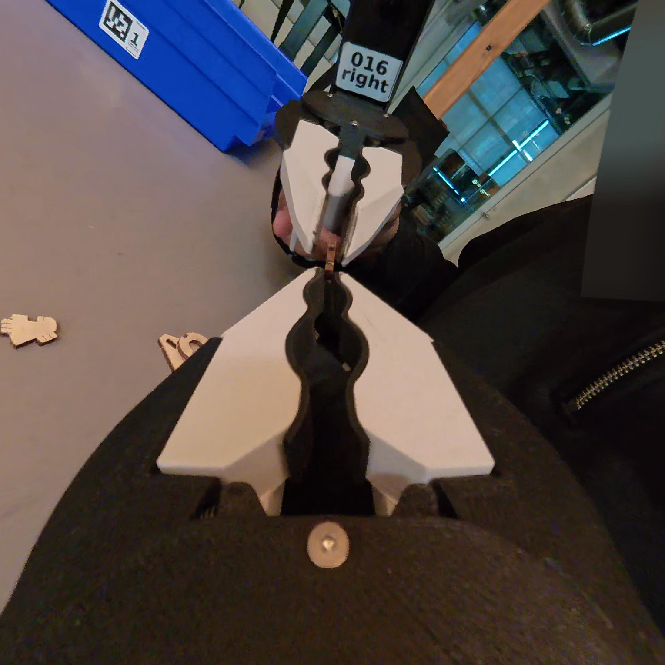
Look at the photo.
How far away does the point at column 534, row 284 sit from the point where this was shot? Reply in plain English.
Somewhere near 25.6 cm.
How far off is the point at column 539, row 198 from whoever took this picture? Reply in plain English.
It's roughly 309.9 cm from the lens.
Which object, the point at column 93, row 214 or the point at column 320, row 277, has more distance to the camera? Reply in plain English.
It's the point at column 93, row 214.
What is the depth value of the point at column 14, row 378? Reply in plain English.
The camera is 12.7 cm from the point at column 14, row 378.
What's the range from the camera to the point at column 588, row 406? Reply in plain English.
18.5 cm.
